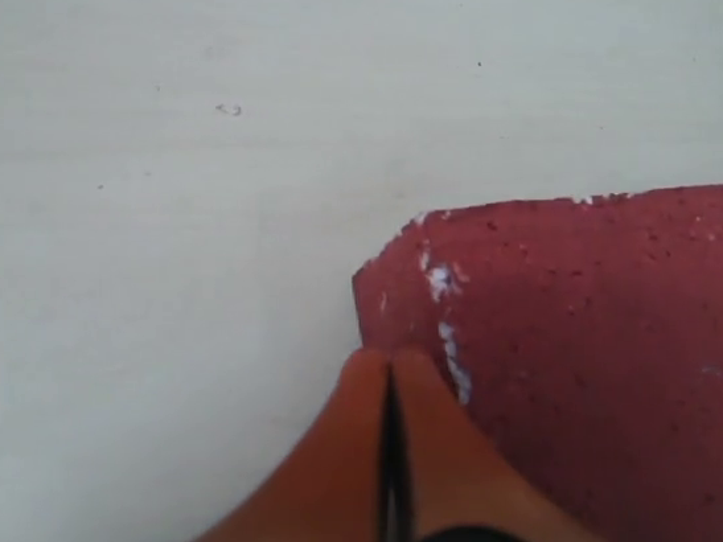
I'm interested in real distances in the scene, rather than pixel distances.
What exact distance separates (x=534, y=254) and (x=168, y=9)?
5.33 inches

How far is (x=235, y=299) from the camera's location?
166mm

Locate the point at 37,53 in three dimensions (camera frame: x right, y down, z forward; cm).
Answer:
(-8.5, -5.7, 17.3)

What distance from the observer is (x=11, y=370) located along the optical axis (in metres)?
0.149

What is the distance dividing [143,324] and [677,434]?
0.116 metres

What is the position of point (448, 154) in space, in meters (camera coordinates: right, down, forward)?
(0.027, -0.036, 0.197)

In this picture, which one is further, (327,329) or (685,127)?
(685,127)

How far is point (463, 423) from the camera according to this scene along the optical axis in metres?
0.089

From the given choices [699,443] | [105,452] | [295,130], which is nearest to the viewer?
[699,443]

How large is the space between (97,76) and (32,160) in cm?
2.9

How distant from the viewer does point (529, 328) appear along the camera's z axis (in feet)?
0.355

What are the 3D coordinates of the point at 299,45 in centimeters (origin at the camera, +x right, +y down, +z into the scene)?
(-1.9, -6.9, 19.5)

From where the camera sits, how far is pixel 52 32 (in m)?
0.176

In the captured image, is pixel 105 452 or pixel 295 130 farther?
pixel 295 130

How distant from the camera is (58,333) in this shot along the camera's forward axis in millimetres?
154

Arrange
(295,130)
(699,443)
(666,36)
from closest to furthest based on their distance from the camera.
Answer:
1. (699,443)
2. (295,130)
3. (666,36)

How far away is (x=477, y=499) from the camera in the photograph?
0.072 meters

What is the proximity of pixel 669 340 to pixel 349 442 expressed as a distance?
0.062m

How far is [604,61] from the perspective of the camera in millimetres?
228

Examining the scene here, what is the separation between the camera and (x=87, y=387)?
0.152 meters

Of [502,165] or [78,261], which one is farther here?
[502,165]

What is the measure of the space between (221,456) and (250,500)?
84 mm

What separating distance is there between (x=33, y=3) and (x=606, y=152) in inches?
7.01
